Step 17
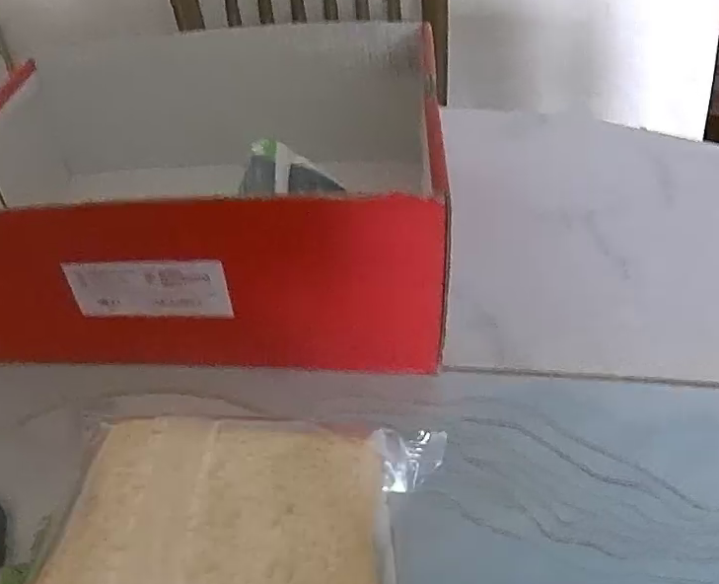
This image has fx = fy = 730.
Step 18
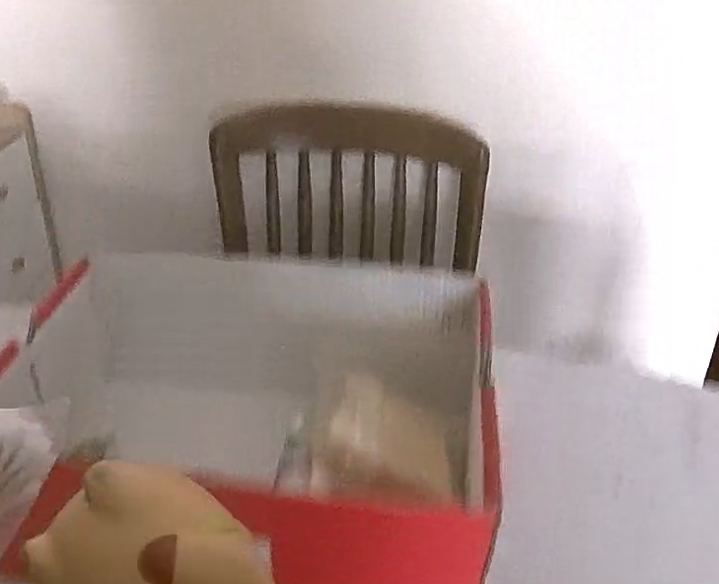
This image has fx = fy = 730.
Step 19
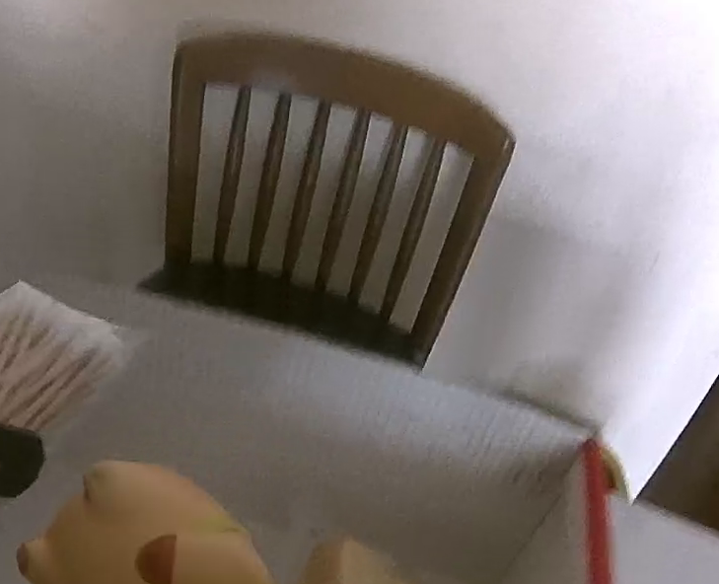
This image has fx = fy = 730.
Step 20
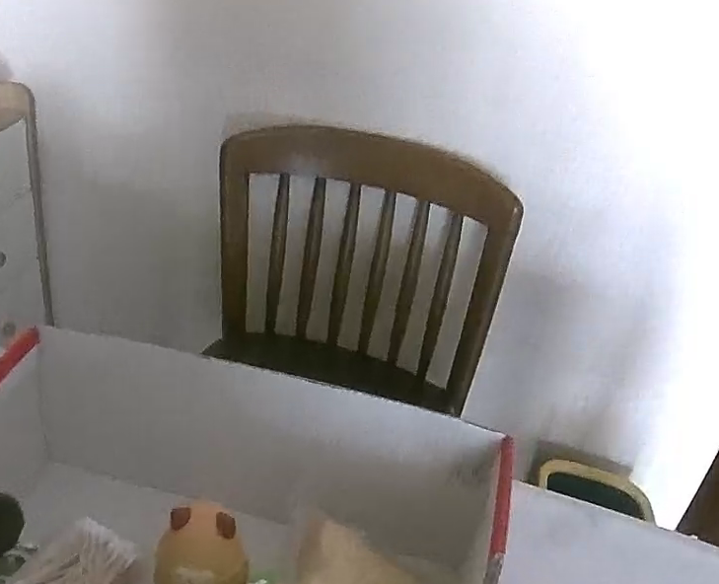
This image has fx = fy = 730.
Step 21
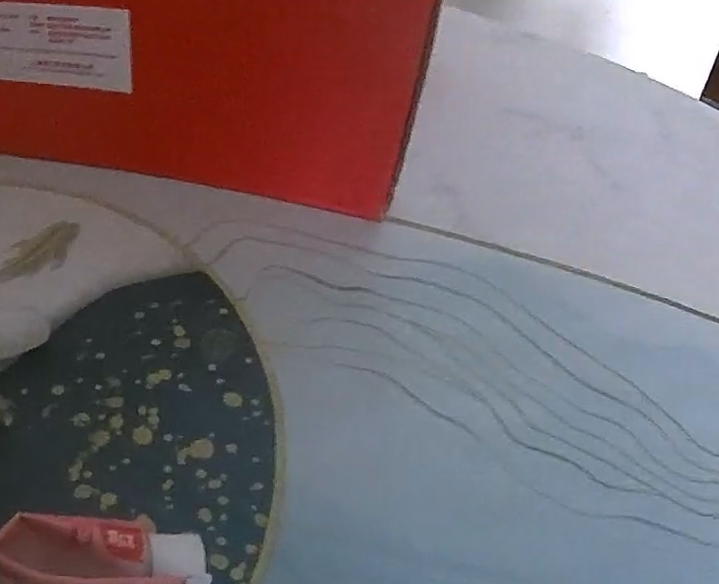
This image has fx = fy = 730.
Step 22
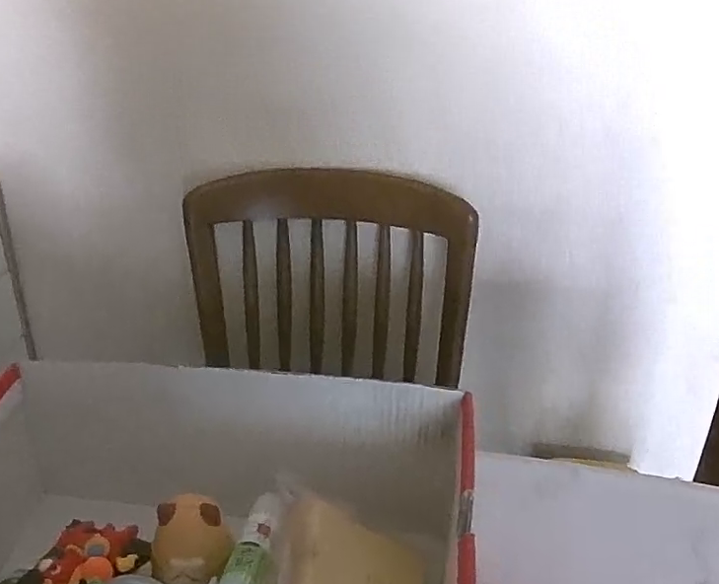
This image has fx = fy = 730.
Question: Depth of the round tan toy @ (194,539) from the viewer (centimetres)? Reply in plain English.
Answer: Maybe 33.5 cm.

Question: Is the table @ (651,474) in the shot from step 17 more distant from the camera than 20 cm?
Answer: yes

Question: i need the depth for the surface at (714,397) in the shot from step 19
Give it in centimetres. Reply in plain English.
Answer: 208.9 cm, roughly.

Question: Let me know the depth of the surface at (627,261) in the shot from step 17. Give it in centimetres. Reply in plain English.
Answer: Roughly 43.3 cm.

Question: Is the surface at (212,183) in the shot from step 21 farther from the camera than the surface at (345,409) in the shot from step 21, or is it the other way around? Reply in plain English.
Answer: The surface at (212,183) in the shot from step 21, I'd say.

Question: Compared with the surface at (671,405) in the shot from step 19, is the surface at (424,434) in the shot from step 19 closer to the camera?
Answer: yes

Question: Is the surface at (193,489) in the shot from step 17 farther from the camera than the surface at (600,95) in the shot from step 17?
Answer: no

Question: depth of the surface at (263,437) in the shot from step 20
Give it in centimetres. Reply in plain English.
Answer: Somewhere near 39.6 cm.

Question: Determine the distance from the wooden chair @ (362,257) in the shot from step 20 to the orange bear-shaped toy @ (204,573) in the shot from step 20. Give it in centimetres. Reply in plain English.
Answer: I'd say 86.4 cm.

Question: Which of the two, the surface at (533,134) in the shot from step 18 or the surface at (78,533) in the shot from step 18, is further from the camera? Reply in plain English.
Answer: I'd go with the surface at (533,134) in the shot from step 18.

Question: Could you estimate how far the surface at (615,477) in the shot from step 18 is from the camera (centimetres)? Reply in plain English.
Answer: Around 46.4 cm.

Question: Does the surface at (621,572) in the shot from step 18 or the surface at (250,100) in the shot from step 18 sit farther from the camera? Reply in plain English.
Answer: It would be the surface at (250,100) in the shot from step 18.

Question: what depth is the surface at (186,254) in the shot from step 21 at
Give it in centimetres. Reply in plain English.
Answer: I'd estimate 24.8 cm.

